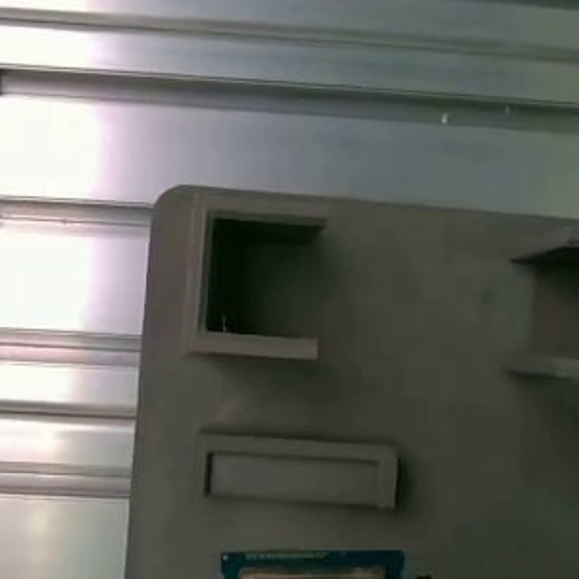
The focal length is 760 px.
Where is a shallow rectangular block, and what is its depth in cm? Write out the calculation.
Position in the image: (299, 474)
Edges: (202, 463), (396, 478)
Size in the image = √((396 - 202)² + (478 - 463)²) = 195 px
Real size ≈ 5.5 cm
Distance = focal length · real size / size in the image = 760 · 5.5 / 195 = 21.4 cm
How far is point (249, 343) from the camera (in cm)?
18.6
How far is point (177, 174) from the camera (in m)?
0.231
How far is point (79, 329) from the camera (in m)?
0.229
